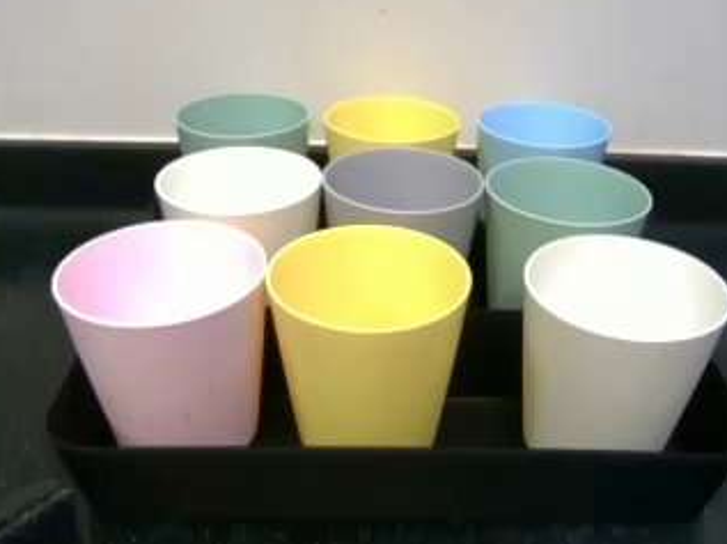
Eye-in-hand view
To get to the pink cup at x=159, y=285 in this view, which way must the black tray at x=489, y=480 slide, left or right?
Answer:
left
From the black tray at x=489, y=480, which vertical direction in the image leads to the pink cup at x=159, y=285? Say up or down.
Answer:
up
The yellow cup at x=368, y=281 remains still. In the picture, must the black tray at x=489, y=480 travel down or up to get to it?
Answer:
up
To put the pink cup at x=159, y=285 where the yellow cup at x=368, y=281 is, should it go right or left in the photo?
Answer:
right
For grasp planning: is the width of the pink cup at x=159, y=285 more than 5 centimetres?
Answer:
yep
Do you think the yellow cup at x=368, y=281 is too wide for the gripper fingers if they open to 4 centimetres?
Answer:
yep
